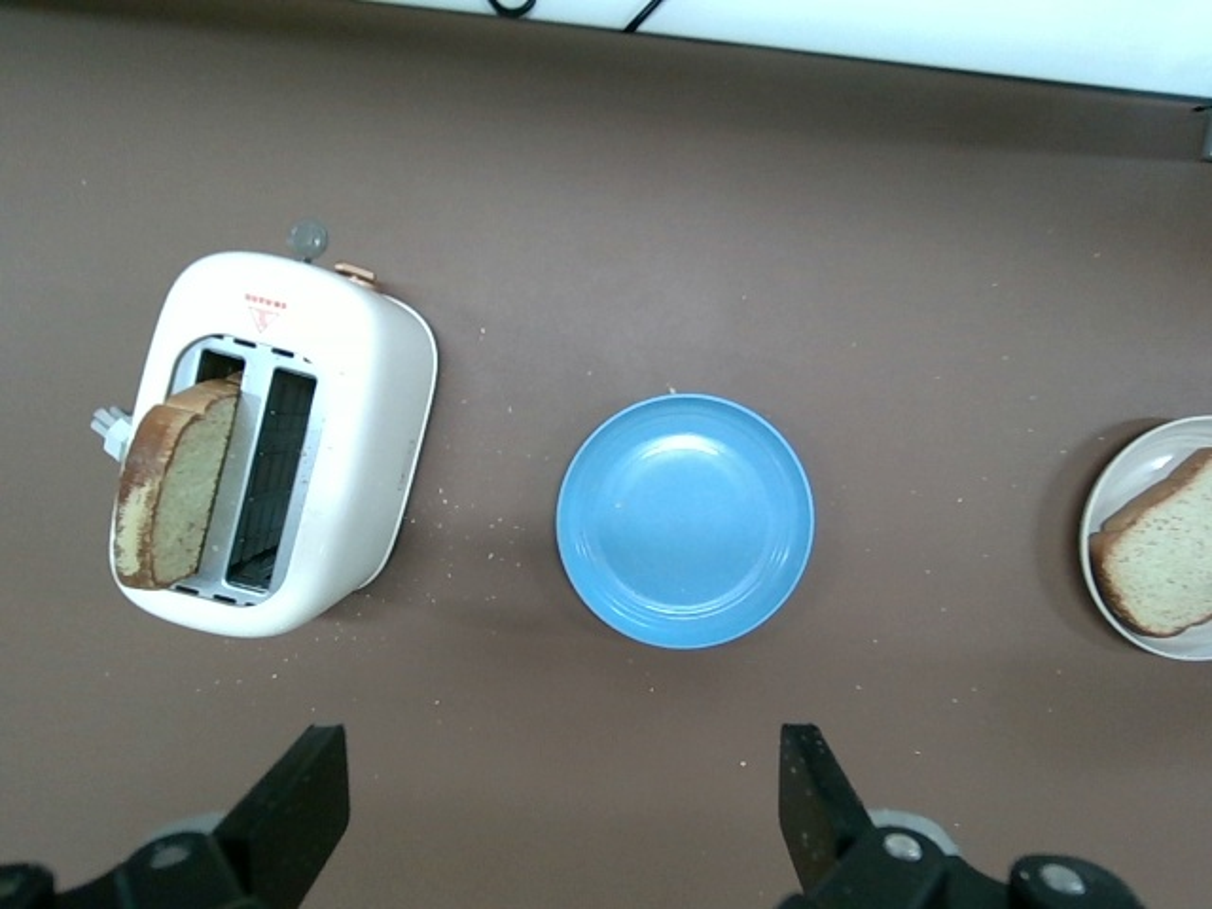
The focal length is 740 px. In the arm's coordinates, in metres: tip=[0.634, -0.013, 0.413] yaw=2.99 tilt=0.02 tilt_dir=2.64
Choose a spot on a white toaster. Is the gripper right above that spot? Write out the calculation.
White toaster: at (334, 360)
Where the gripper would land: (588, 492)
Error right in the picture ≈ -0.138 m
Error up in the picture ≈ 0.098 m
Picture right, in the arm's axes = (cos(yaw), sin(yaw)) = (cos(2.99), sin(2.99)) = (-0.989, 0.151)
Picture up, in the arm's axes = (-sin(yaw), cos(yaw)) = (-0.151, -0.989)
Move = error right * picture right + error up * picture up = -0.138 * (-0.989, 0.151) + 0.098 * (-0.151, -0.989) = (0.122, -0.118) m
Goal = tip + move = (0.634, -0.013) + (0.122, -0.118) = (0.756, -0.131) m
Length of the move = sqrt(0.122^2 + (-0.118)^2) = 0.170 m
Lined up (within 0.02 m)? 0.170 >= 0.02, so no
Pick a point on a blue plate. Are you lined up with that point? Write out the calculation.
Blue plate: at (684, 512)
Where the gripper would land: (588, 492)
Error right in the picture ≈ 0.076 m
Error up in the picture ≈ -0.018 m
Picture right, in the arm's axes = (cos(yaw), sin(yaw)) = (cos(2.99), sin(2.99)) = (-0.989, 0.151)
Picture up, in the arm's axes = (-sin(yaw), cos(yaw)) = (-0.151, -0.989)
Move = error right * picture right + error up * picture up = 0.076 * (-0.989, 0.151) + (-0.018) * (-0.151, -0.989) = (-0.072, 0.029) m
Goal = tip + move = (0.634, -0.013) + (-0.072, 0.029) = (0.562, 0.016) m
Length of the move = sqrt((-0.072)^2 + 0.029^2) = 0.078 m
Lined up (within 0.02 m)? 0.078 >= 0.02, so no
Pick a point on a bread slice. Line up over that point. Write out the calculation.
Bread slice: at (178, 445)
Where the gripper would land: (588, 492)
Error right in the picture ≈ -0.198 m
Error up in the picture ≈ 0.056 m
Picture right, in the arm's axes = (cos(yaw), sin(yaw)) = (cos(2.99), sin(2.99)) = (-0.989, 0.151)
Picture up, in the arm's axes = (-sin(yaw), cos(yaw)) = (-0.151, -0.989)
Move = error right * picture right + error up * picture up = -0.198 * (-0.989, 0.151) + 0.056 * (-0.151, -0.989) = (0.187, -0.085) m
Goal = tip + move = (0.634, -0.013) + (0.187, -0.085) = (0.821, -0.098) m
Length of the move = sqrt(0.187^2 + (-0.085)^2) = 0.205 m
Lined up to begin with (within 0.02 m)? 0.205 >= 0.02, so no
